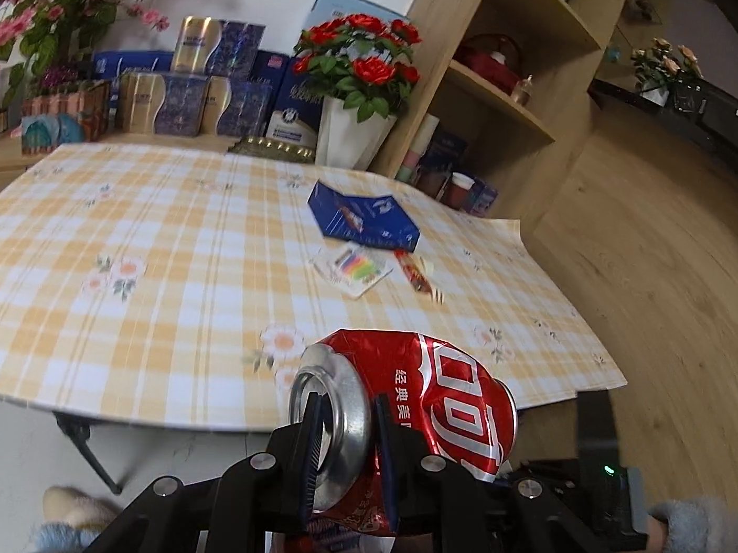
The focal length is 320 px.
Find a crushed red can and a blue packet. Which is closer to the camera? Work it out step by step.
Crushed red can: pixel (440, 391), depth ≈ 13.6 cm
Blue packet: pixel (370, 221), depth ≈ 48.9 cm
Depths: 13.6 < 48.9
Closer: crushed red can
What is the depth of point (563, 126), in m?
0.644
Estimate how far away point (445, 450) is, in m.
0.122
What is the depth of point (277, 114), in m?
0.765
